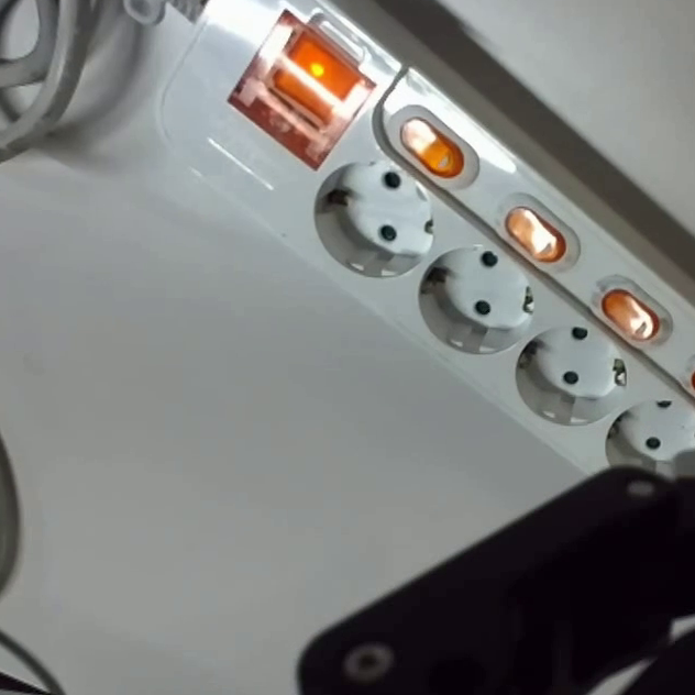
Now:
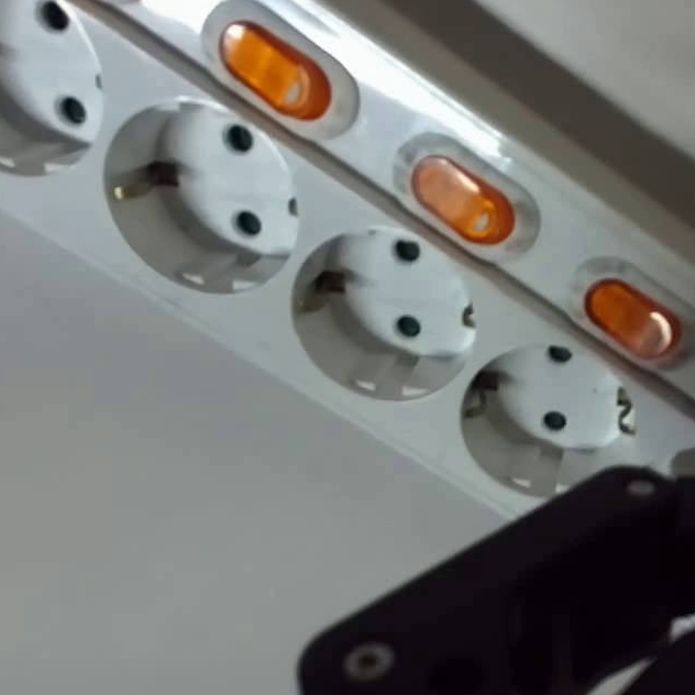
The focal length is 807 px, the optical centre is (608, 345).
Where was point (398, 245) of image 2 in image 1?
[484, 255]
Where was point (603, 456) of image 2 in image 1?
[602, 404]
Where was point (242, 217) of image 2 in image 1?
[384, 228]
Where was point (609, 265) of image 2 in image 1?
[618, 280]
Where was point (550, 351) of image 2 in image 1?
[573, 330]
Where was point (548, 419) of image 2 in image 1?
[566, 376]
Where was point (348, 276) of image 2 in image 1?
[447, 272]
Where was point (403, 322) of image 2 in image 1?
[479, 304]
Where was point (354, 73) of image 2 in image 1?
[480, 153]
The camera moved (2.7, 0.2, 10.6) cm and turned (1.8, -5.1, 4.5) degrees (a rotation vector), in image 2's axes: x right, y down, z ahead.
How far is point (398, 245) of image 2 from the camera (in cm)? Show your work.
Same point in image 1: (484, 255)
Lens distortion: small
Corrected for the turn = (484, 255) rotated by (-1.8, 5.1, -4.5) degrees = (551, 288)
Disparity in x = 551 - 398 = 153 px
Pixels from centre = 551 - 608 = -57 px
Depth = (focal length * move right - pixels from centre * move ahead) / disparity = (807 * 2.7 - (-57) * 10.6) / 153 = (2178.9 - (-604.2)) / 153 = 2783.1 / 153 = 18.2 cm
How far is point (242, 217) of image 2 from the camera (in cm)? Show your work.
Same point in image 1: (384, 228)
Lens distortion: small
Corrected for the turn = (384, 228) rotated by (-1.8, 5.1, -4.5) degrees = (453, 271)
Disparity in x = 453 - 242 = 211 px
Pixels from centre = 453 - 608 = -155 px
Depth = (focal length * move right - pixels from centre * move ahead) / disparity = (807 * 2.7 - (-155) * 10.6) / 211 = (2178.9 - (-1643)) / 211 = 3821.9 / 211 = 18.1 cm
